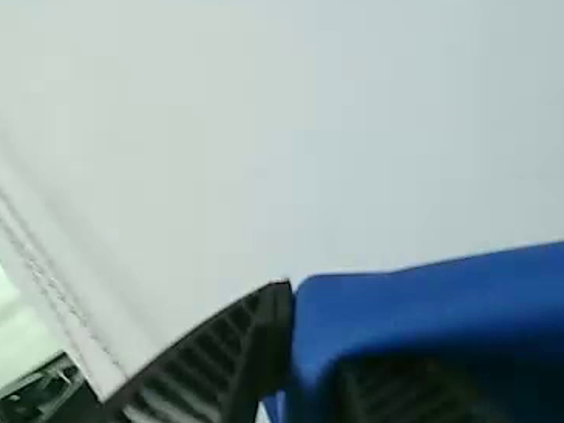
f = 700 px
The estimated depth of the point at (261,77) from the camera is 0.495 m.
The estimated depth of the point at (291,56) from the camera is 0.485 m.
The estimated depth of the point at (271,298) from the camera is 0.130 m.
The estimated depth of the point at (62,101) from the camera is 0.543 m.
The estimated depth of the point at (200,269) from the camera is 0.564 m.
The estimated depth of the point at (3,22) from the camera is 0.530 m.
